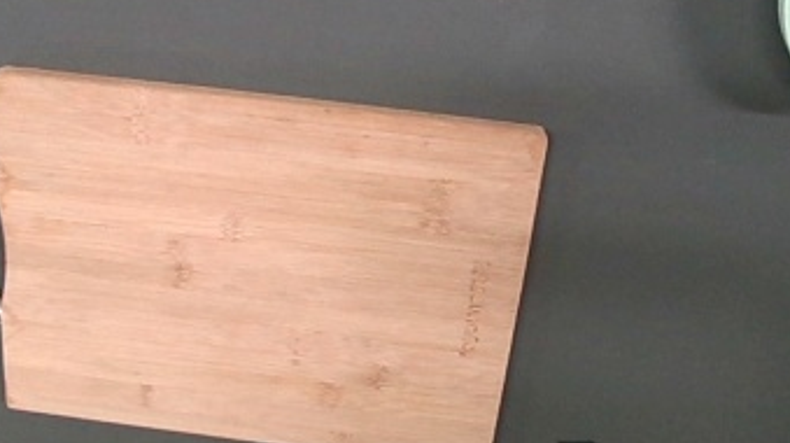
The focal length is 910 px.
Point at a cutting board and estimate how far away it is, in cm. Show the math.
Pixel: (241, 266)
Endpoints: (5, 237), (519, 299)
Size in pixels = √((519 - 5)² + (299 - 237)²) = 518 px
Real size ≈ 32.7 cm
Depth = focal length × real size / size in pixels = 910 × 32.7 / 518 = 57.4 cm
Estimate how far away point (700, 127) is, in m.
0.530
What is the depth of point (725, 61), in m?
0.516
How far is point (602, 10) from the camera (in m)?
0.512
